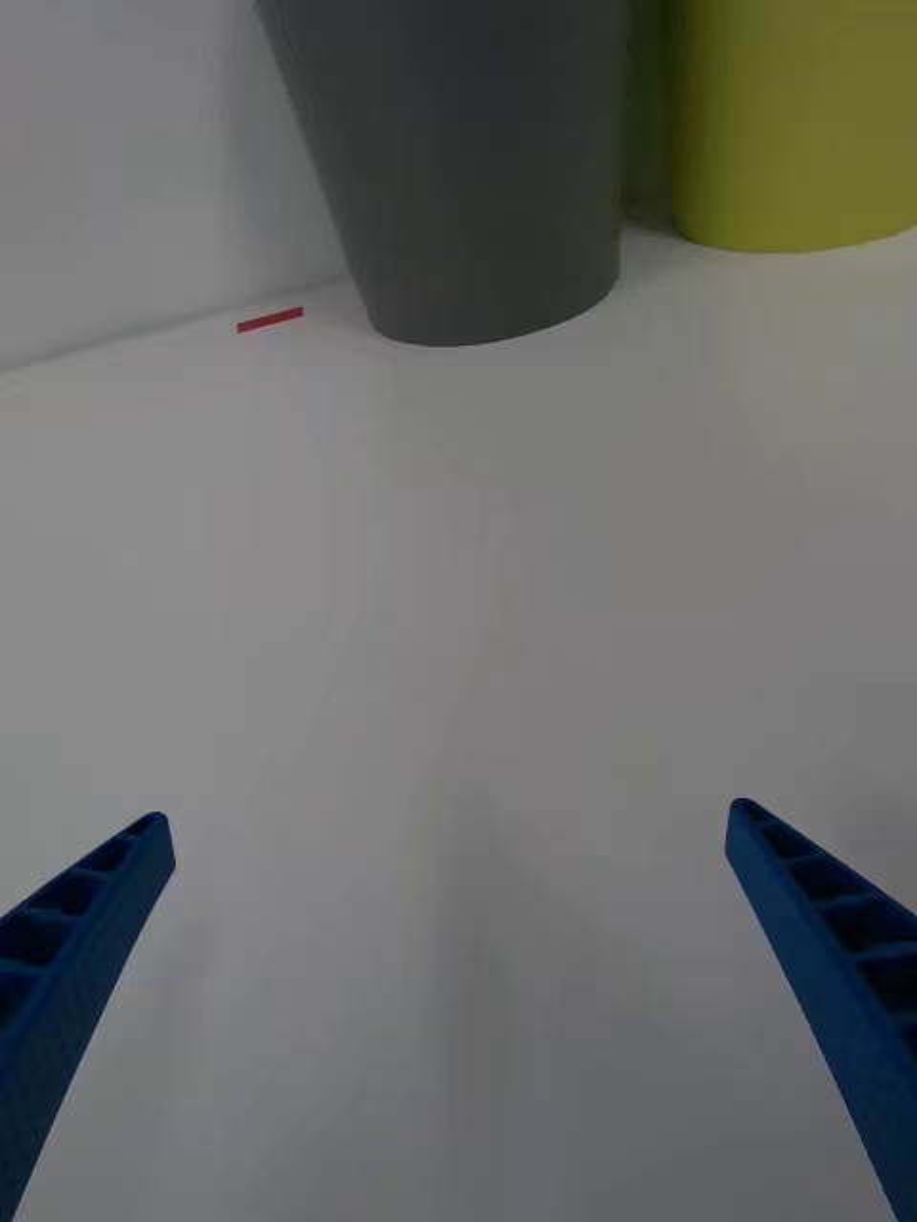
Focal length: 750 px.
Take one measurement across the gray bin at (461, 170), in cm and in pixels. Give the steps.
Real size ≈ 16.0 cm
Edges: (316, 173), (621, 173)
Size in the image = 621 - 316 = 305 px
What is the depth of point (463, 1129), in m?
0.148
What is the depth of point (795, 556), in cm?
24.7
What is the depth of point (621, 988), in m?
0.161
